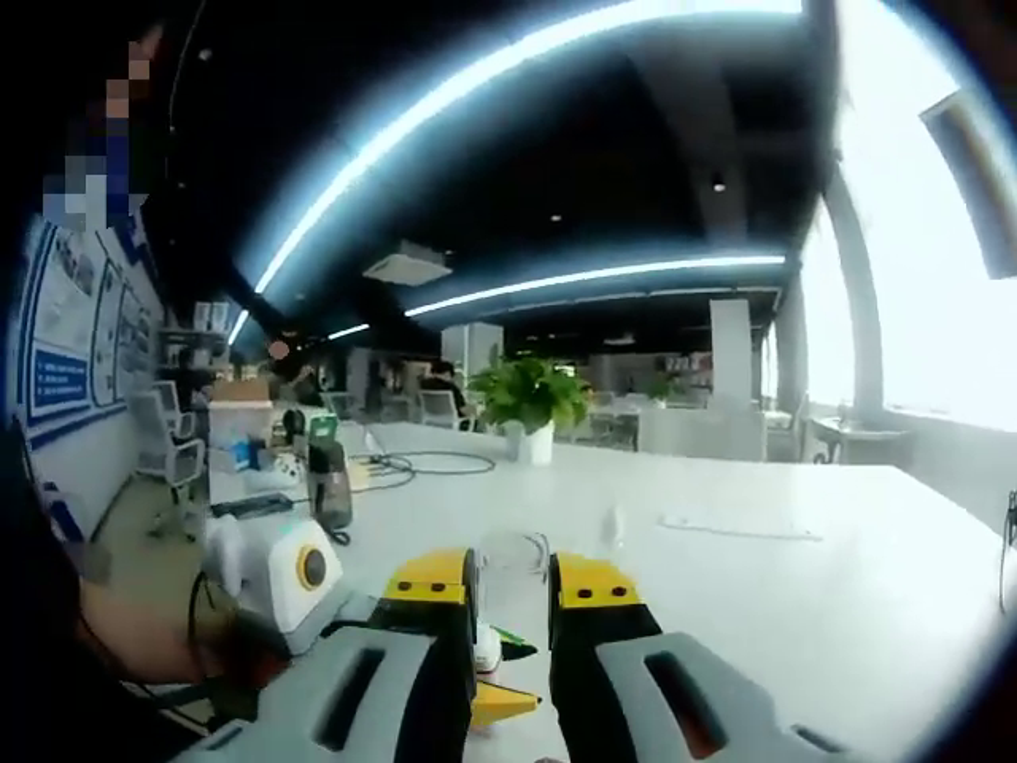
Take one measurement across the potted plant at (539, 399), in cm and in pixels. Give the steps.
True size ≈ 23.7 cm
Endpoints: (504, 424), (572, 377)
Size in the image = sqrt((572 - 504)^2 + (424 - 377)^2) = 83 px
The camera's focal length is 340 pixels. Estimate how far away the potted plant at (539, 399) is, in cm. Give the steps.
Depth = focal length * true size / size in the image = 340 * 23.7 / 83 = 97.1 cm
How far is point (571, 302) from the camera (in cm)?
498.1
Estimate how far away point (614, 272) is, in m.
3.828
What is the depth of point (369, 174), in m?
2.224
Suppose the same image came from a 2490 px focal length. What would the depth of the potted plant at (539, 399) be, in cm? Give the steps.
Depth = focal length * true size / size in the image = 2490 * 23.7 / 83 = 711.0 cm
